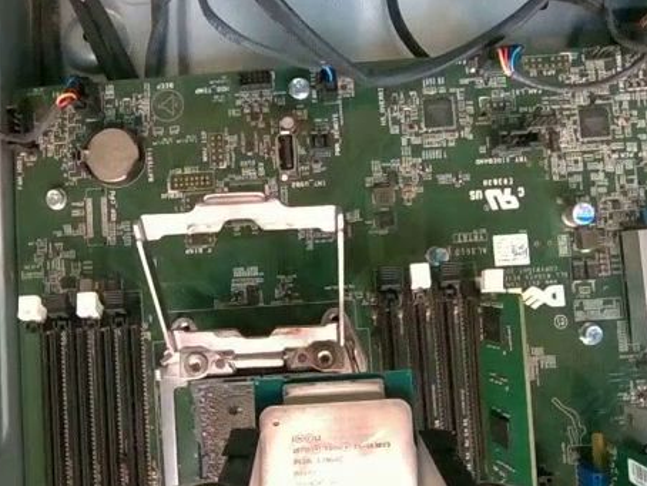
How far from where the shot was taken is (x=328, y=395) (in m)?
0.158

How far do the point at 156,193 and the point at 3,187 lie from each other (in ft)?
0.185

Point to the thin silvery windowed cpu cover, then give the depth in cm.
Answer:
[237,217], 20.8 cm

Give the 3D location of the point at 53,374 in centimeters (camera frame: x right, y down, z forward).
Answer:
(-9.8, 4.8, 20.3)

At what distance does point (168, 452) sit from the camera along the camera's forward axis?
0.670 feet

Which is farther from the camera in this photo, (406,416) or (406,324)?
(406,324)

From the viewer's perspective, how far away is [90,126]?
211 mm

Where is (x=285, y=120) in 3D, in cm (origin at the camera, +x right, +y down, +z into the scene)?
(-1.3, -4.4, 20.0)

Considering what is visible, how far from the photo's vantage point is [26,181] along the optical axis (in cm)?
21.0

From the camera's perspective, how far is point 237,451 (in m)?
0.136

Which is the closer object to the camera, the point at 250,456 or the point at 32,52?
the point at 250,456

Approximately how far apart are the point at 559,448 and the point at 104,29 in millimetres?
237

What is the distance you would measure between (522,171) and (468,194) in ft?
0.073

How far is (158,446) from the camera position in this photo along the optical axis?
0.205 metres

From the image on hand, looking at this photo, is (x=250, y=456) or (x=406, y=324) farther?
(x=406, y=324)

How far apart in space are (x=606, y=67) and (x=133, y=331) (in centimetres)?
20.2

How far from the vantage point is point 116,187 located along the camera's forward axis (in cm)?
21.0

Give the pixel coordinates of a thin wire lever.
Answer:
(151, 297)

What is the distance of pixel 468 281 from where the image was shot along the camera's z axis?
0.203 meters
